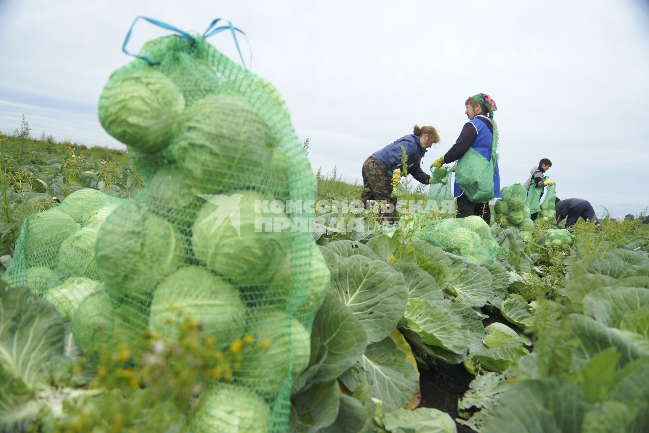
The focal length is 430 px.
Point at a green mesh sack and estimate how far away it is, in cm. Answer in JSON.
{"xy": [464, 238], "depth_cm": 360.7}
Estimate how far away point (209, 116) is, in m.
1.559
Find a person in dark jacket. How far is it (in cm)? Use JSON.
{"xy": [481, 145], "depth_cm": 486.5}
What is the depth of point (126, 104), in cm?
155.5
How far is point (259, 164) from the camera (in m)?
1.611
